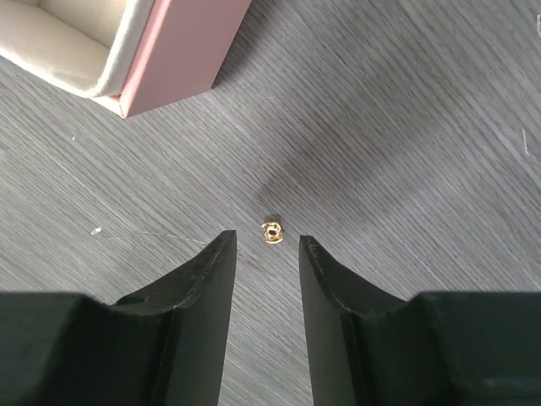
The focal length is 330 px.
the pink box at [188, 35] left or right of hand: left
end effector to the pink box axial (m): 0.010
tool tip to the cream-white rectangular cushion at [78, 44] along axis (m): 0.007
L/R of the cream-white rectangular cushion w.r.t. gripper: left
